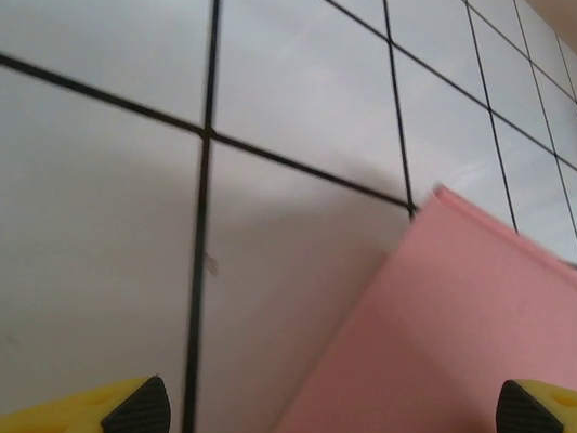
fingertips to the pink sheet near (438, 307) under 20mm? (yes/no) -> No.
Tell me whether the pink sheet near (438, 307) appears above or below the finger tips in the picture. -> Above.
